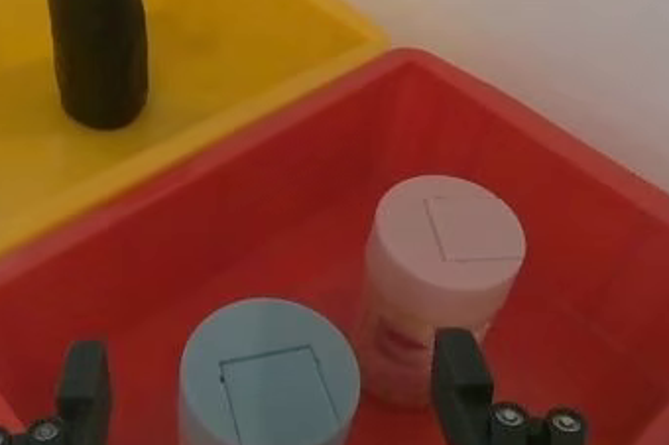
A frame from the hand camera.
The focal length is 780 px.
gripper aperture needed for the pink-lidded jar at [445, 247]?
[1] 3.7in [2] 1.2in [3] 2.5in [4] 1.7in
[4] 1.7in
What is the real-world size of the pink-lidded jar at [445, 247] at its longest?
[1] 3.4in [2] 6.9in
[1] 3.4in
If I'm looking through this camera, how far away is the pink-lidded jar at [445, 247]?
[1] 9.6in [2] 15.8in
[1] 9.6in
